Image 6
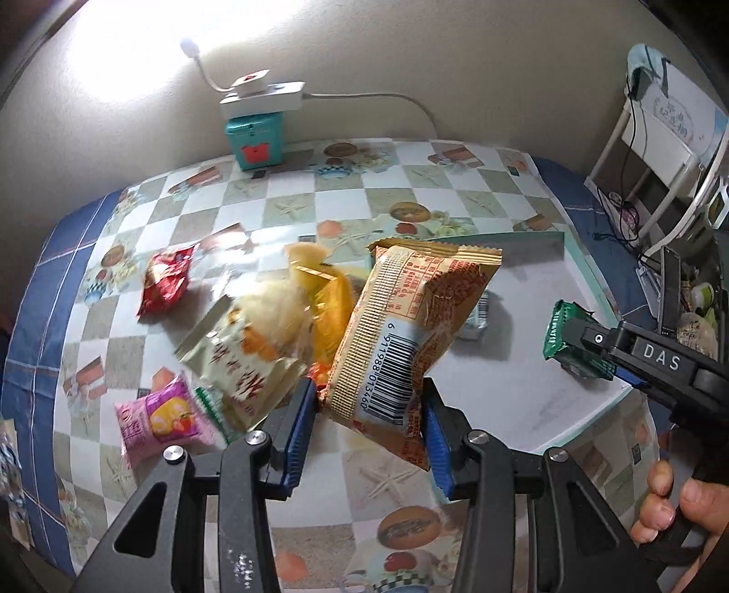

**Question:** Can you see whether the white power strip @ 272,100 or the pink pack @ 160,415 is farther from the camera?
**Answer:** the white power strip

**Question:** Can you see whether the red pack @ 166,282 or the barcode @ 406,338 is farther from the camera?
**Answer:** the red pack

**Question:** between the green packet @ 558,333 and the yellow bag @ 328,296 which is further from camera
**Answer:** the yellow bag

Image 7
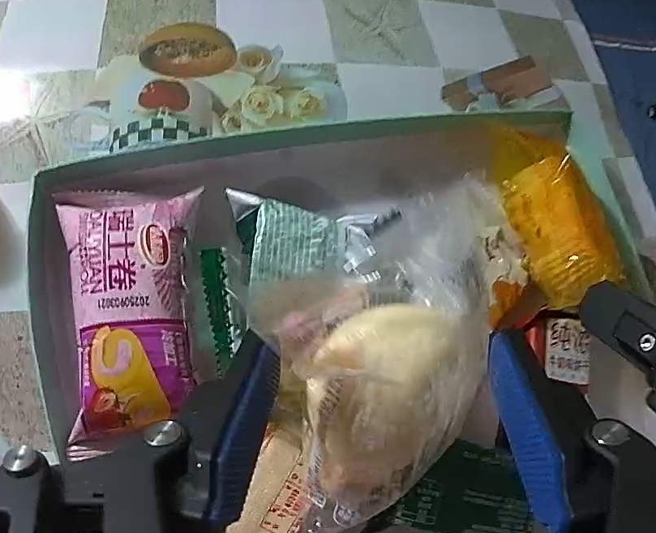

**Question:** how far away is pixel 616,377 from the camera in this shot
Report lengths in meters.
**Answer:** 0.253 metres

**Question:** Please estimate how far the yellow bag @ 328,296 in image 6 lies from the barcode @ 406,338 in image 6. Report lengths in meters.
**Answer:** 0.141 metres

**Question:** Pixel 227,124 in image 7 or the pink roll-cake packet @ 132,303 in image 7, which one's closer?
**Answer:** the pink roll-cake packet @ 132,303 in image 7

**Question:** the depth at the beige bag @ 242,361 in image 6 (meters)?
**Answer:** 0.187 metres

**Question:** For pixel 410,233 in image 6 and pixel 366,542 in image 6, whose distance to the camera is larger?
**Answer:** pixel 410,233 in image 6

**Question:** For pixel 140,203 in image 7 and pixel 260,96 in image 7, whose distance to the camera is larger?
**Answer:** pixel 260,96 in image 7

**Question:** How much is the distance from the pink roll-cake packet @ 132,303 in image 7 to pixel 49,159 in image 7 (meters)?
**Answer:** 0.102 metres

